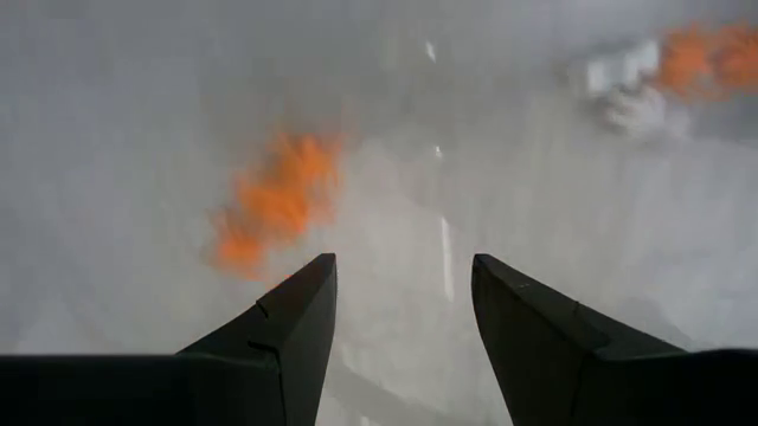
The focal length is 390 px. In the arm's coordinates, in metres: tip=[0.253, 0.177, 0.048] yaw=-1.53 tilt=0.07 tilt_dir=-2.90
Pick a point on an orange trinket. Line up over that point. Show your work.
Orange trinket: pixel (275, 201)
Going straight down, the gripper lands at: (400, 200)
Error right in the image ≈ -0.050 m
Error up in the image ≈ 0.002 m
Image right, in the arm's axes = (cos(yaw), sin(yaw)) = (cos(-1.53), sin(-1.53)) = (0.041, -0.999)
Image up, in the arm's axes = (-sin(yaw), cos(yaw)) = (0.999, 0.041)
Move = error right × image right + error up × image up = -0.050 × (0.041, -0.999) + 0.002 × (0.999, 0.041) = (0.000, 0.050) m
Goal = tip + move = (0.253, 0.177) + (0.000, 0.050) = (0.253, 0.227) m
Length of the move = √(0.000² + 0.050²) = 0.050 m
Already lined up (within 0.02 m)? 0.050 ≥ 0.02, so no
